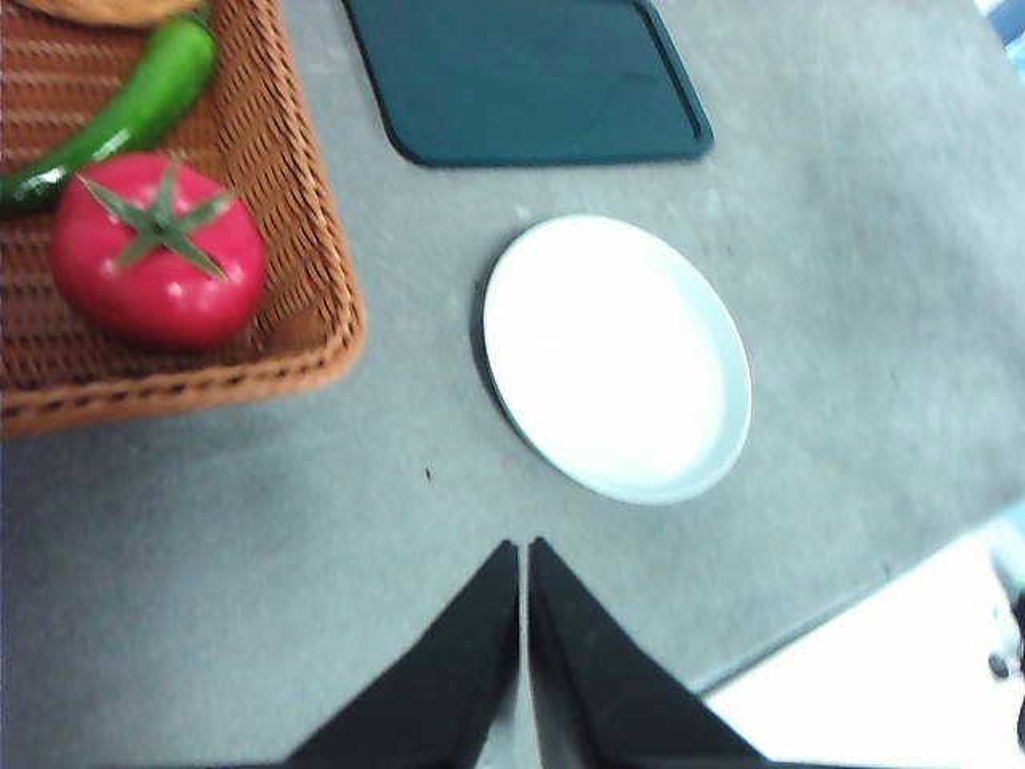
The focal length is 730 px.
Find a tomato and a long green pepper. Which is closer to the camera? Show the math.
Tomato: pixel (157, 255), depth ≈ 27.7 cm
Long green pepper: pixel (176, 68), depth ≈ 35.1 cm
Compare the depths: 27.7 < 35.1
Closer to the camera: tomato
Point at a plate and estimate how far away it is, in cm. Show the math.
Pixel: (617, 359)
Opposite edges: (507, 250), (728, 471)
Size in the image = √((728 - 507)² + (471 - 250)²) = 313 px
True size ≈ 19.1 cm
Depth = focal length × true size / size in the image = 730 × 19.1 / 313 = 44.5 cm
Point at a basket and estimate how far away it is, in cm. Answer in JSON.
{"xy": [247, 135], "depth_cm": 36.2}
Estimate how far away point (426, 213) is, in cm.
43.5
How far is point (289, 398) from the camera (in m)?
0.357
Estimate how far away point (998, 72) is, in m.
0.895
